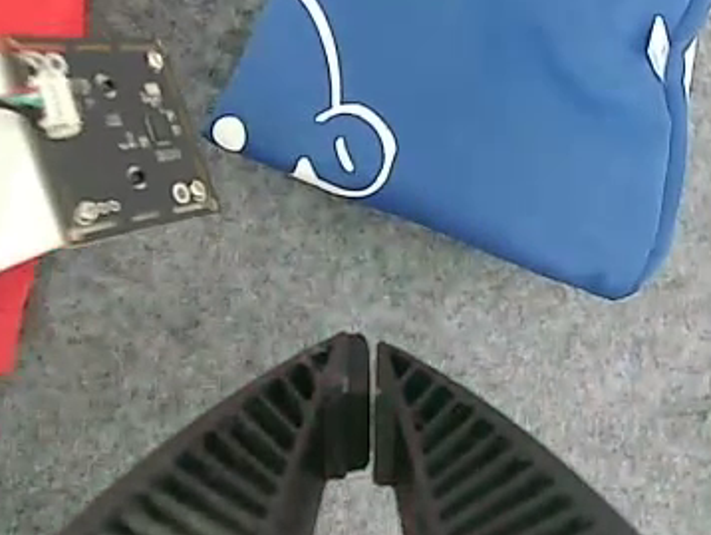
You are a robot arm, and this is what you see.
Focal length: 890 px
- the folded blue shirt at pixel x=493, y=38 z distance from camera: 27.0 cm.
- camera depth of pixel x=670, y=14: 28.5 cm.
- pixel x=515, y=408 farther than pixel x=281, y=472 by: 20.4 cm.
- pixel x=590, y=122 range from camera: 27.3 cm.
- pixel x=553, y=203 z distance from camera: 27.2 cm.
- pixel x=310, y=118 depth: 25.8 cm.
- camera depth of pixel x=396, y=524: 29.9 cm.
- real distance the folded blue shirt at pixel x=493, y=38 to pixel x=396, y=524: 15.9 cm.
